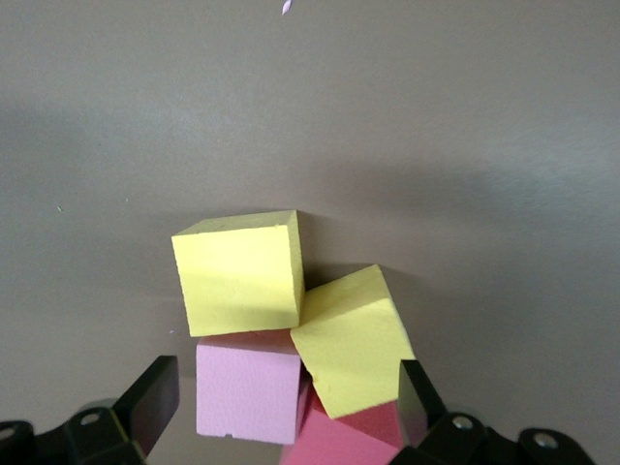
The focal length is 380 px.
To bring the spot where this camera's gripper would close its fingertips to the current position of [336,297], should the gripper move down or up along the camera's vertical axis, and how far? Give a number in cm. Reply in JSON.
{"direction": "up", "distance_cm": 2.4}

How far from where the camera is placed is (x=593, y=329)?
264 millimetres

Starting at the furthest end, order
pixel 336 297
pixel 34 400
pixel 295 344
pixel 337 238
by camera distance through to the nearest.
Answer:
pixel 34 400
pixel 337 238
pixel 336 297
pixel 295 344

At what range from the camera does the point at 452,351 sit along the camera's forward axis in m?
0.27

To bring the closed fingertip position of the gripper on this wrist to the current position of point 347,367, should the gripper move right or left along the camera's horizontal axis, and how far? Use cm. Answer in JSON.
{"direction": "right", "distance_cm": 3.0}

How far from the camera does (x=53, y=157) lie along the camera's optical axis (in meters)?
0.26

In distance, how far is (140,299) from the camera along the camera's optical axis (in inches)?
10.93

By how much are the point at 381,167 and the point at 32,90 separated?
9.41 inches

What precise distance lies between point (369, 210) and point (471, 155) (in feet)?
0.24

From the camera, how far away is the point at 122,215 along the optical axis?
26.5 centimetres

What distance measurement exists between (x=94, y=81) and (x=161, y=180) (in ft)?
0.25

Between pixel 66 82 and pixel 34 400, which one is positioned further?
pixel 34 400

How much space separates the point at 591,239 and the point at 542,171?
5.9cm

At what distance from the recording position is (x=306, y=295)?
0.26 m

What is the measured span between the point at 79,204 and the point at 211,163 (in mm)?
101

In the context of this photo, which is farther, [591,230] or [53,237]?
[53,237]

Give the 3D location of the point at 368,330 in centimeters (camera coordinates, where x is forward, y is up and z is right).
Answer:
(20.7, -5.2, 3.1)

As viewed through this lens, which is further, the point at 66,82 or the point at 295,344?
the point at 66,82

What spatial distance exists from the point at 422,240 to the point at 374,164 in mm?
62

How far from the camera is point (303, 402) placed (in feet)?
0.76

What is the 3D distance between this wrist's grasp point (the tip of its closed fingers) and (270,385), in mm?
59

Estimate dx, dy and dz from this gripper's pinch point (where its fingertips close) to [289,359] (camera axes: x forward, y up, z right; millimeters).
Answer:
(49, -8, -3)

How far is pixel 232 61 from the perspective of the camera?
0.24 meters

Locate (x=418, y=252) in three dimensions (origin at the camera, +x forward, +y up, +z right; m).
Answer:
(0.259, -0.011, 0.073)

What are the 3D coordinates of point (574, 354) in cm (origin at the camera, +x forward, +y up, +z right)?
(26.9, -8.5, 18.9)

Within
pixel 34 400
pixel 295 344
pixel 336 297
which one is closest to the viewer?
pixel 295 344

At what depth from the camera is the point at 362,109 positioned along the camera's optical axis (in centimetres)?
24.2
